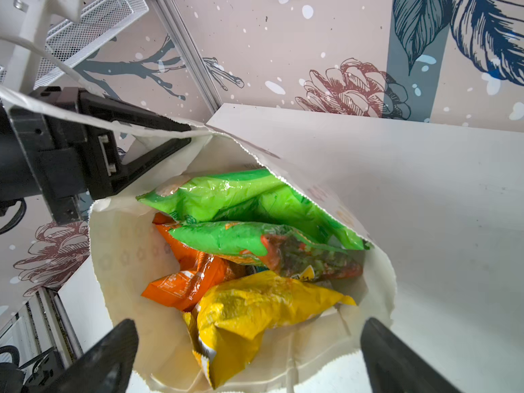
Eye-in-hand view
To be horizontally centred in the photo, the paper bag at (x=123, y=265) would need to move right.
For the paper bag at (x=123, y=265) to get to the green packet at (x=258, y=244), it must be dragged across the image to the right.
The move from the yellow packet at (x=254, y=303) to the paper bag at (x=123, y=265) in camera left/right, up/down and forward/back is 4.7 inches left, 0.3 inches up and 2.4 inches forward.
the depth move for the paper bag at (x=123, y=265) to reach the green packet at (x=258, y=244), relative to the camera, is closer
